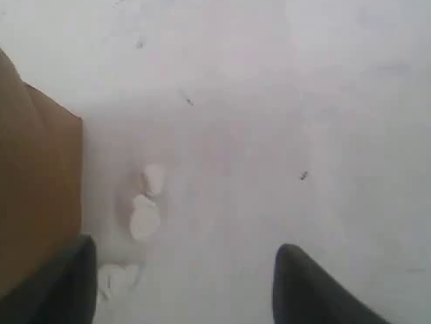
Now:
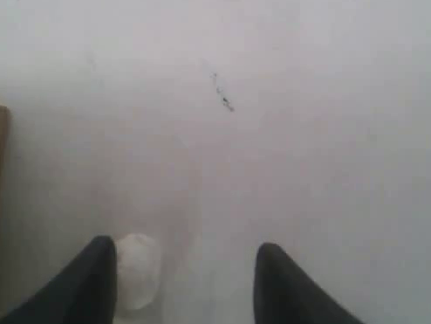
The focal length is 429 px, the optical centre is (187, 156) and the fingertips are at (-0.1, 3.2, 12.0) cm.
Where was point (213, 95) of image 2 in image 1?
[182, 99]
